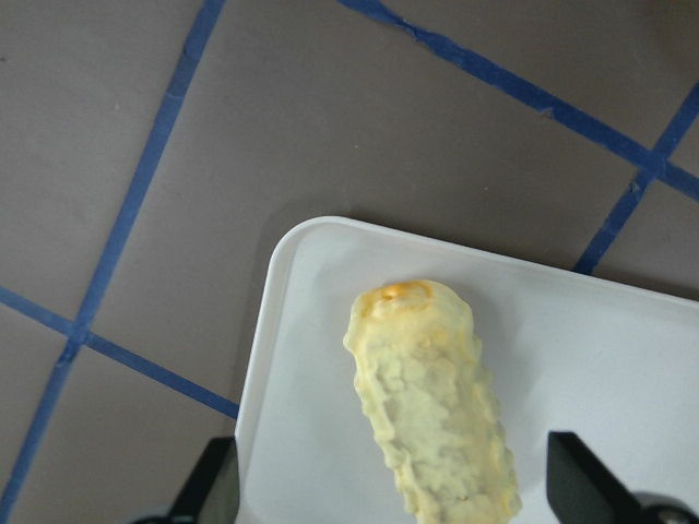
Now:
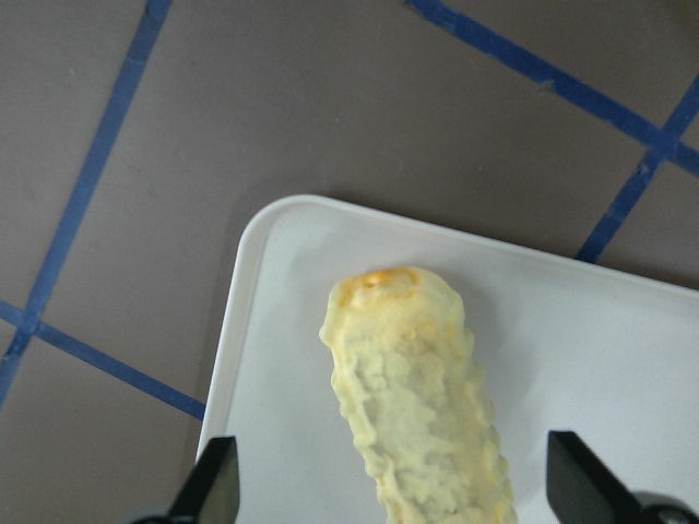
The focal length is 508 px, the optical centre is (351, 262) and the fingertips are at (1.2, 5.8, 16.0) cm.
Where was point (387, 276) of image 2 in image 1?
[403, 289]
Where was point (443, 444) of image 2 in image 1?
[455, 439]
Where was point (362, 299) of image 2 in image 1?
[381, 311]
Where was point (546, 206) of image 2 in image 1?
[547, 223]
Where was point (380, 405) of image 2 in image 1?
[398, 405]
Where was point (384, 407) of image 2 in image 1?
[402, 407]
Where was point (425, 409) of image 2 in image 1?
[439, 408]
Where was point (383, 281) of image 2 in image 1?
[400, 293]
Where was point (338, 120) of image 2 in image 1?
[357, 147]
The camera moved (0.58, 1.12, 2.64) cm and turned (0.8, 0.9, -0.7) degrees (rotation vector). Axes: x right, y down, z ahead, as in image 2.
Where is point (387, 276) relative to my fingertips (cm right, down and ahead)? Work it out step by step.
In image 1: (403, 289)
Lens distortion: small
Without the rotation = (403, 289) rotated by (-0.8, -0.9, 0.7) degrees = (395, 297)
Shift in y = 297 - 276 = 21 px
Pixels from centre = 297 - 262 = 35 px
Depth = (focal length * move down - pixels from centre * move ahead) / shift = (508 * 1.12 - 35 * 2.64) / 21 = (568.96 - 92.4) / 21 = 476.56 / 21 = 22.7 cm
Right of the camera = (x - centre x) * depth / focal length = (387 - 351) * 22.7 / 508 = 1.6 cm
Down from the camera = (y - centre y) * depth / focal length = (276 - 262) * 22.7 / 508 = 0.6 cm
Offset = (right, down, depth) - fingertips = (1.6, 0.6, 22.7) - (1.2, 5.8, 16.0) = (0.4, -5.2, 6.7) cm
Between the fingers? no
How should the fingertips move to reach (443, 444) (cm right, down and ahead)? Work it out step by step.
In image 1: (455, 439)
Lens distortion: small
Without the rotation = (455, 439) rotated by (-0.8, -0.9, 0.7) degrees = (445, 448)
Shift in y = 448 - 444 = 4 px, too small to triangulate
Depth: about 22.7 cm
Right of the camera = (x - centre x) * depth / focal length = (443 - 351) * 22.7 / 508 = 4.1 cm
Down from the camera = (y - centre y) * depth / focal length = (444 - 262) * 22.7 / 508 = 8.1 cm
Offset = (right, down, depth) - fingertips = (4.1, 8.1, 22.7) - (1.2, 5.8, 16.0) = (2.9, 2.3, 6.7) cm
Between the fingers? no
